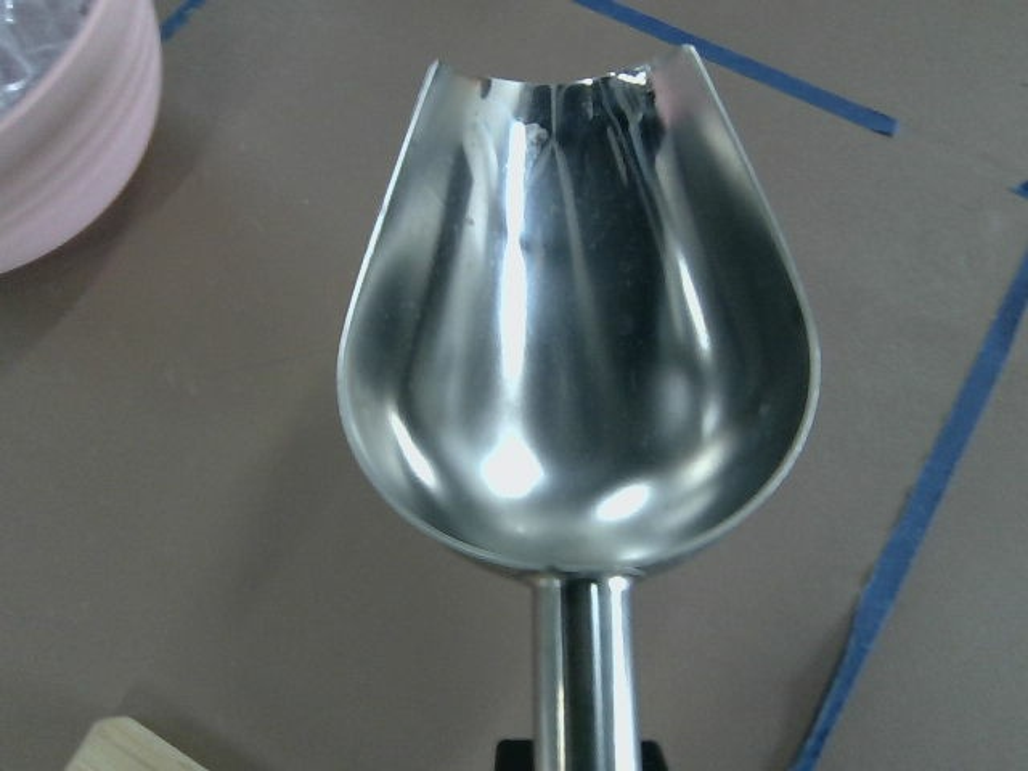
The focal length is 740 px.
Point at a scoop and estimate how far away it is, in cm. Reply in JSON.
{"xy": [580, 346], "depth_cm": 16.3}
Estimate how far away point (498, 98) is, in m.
0.17
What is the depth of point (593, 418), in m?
0.16
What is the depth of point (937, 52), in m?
0.34
